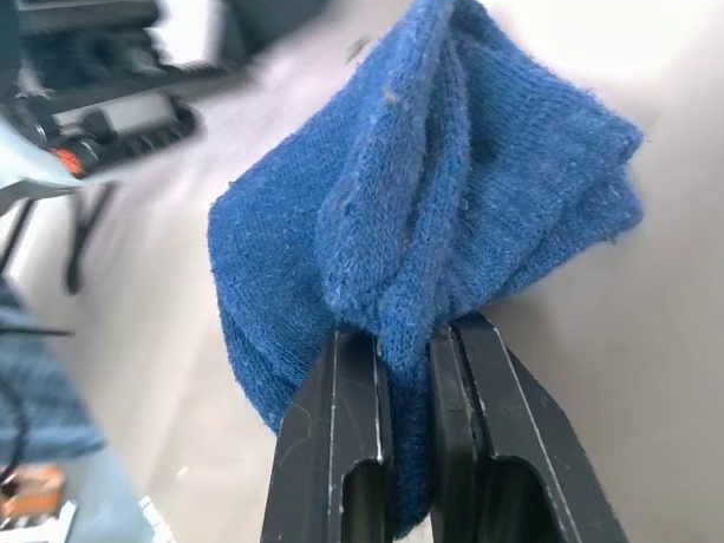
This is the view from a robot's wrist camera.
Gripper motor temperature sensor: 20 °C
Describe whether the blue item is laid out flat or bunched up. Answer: The blue item is bunched up and creased.
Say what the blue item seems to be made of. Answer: It seems to be made of soft knitted fabric.
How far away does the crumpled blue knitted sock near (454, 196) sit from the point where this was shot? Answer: approximately 8.5cm
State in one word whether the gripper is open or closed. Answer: Closed
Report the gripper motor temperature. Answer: 20 °C
